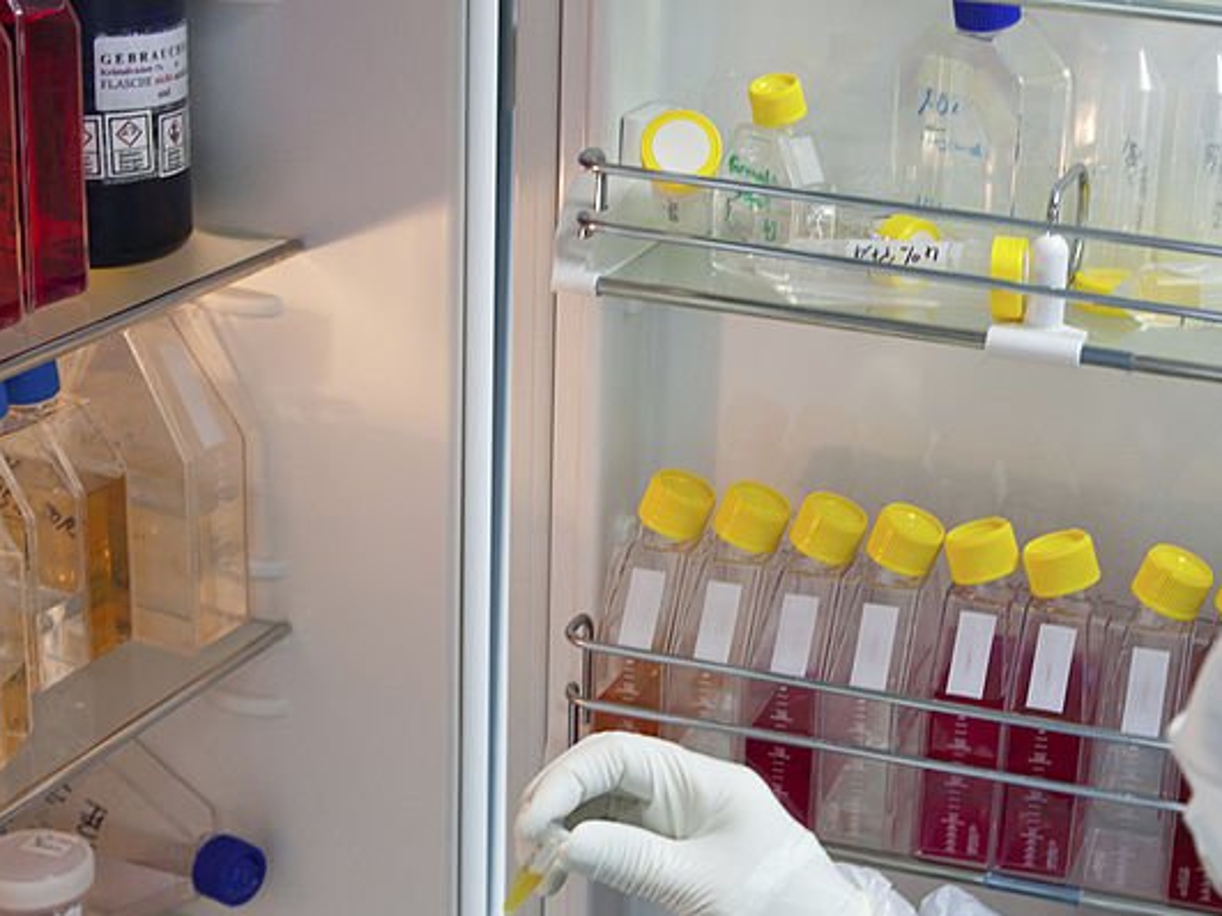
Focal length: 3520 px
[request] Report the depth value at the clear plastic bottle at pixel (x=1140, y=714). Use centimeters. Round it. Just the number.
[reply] 147
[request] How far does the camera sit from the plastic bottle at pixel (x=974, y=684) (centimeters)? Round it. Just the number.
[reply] 148
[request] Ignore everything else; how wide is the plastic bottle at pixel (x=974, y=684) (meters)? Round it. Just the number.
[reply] 0.04
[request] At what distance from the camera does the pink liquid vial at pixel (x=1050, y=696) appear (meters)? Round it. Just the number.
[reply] 1.47
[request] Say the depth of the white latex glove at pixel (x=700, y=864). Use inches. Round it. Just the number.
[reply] 54
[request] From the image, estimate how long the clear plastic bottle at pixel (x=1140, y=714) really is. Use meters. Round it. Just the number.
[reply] 0.15
